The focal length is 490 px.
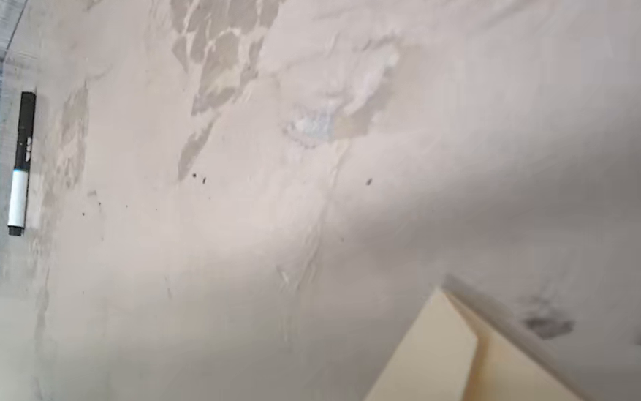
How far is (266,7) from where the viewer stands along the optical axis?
0.668 ft

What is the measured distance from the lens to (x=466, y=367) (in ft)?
0.409

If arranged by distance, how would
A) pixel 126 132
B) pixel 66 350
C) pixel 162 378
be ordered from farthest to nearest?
pixel 66 350 > pixel 126 132 > pixel 162 378

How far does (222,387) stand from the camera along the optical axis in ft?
0.608

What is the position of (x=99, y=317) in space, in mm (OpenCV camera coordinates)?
(-136, 67, 281)

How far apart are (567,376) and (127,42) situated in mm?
288

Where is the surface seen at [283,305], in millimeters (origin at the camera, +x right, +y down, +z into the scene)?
(-13, 34, 170)

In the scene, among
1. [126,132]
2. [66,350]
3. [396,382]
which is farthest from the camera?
[66,350]

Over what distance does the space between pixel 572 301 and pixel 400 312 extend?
3.8cm

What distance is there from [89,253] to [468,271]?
26.0 cm

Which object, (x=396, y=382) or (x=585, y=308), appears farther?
(x=396, y=382)

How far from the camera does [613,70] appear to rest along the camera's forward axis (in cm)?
11.9

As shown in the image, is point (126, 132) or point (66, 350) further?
point (66, 350)

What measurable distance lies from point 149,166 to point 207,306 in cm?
9.6

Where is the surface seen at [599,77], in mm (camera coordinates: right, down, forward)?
(51, -21, 120)

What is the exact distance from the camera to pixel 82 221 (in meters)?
0.326

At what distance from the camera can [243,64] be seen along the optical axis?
8.24 inches

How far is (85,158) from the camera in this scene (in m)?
0.339

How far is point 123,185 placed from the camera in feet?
0.924

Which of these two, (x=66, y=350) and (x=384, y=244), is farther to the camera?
(x=66, y=350)

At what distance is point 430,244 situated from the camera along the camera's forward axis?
13.7cm

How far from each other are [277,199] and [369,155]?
40 mm
